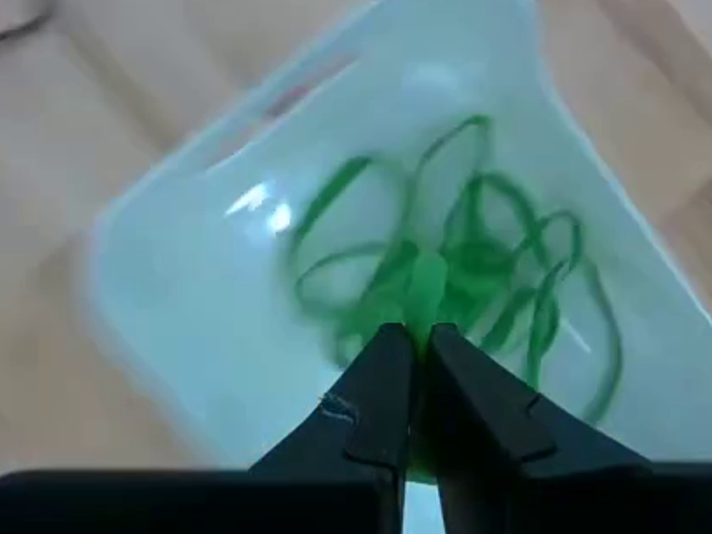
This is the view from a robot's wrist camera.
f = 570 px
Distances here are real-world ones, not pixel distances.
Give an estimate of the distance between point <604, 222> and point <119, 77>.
about 19.9 centimetres
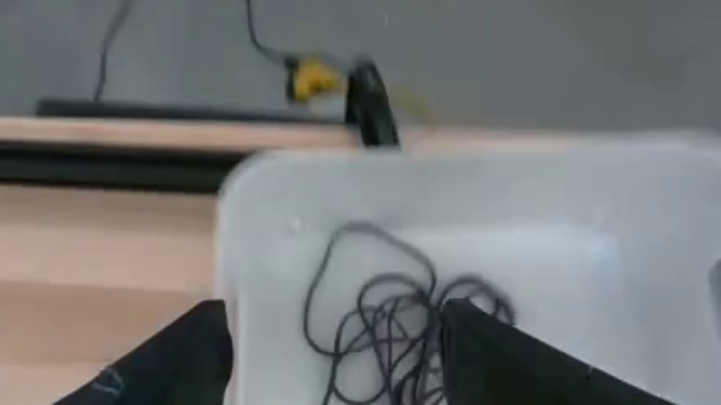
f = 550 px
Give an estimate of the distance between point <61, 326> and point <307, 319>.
about 12.5 centimetres
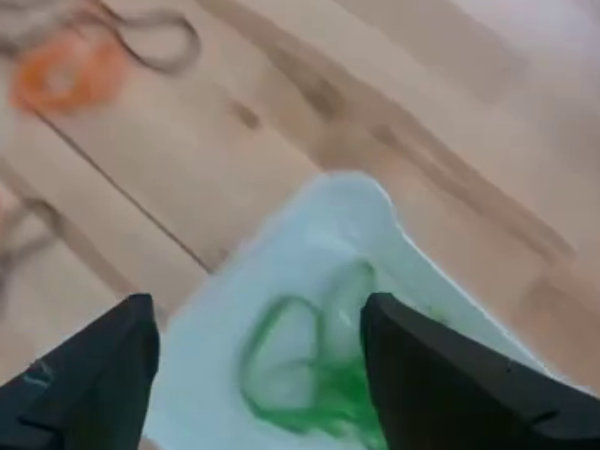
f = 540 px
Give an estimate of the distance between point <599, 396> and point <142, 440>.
about 24.1 centimetres
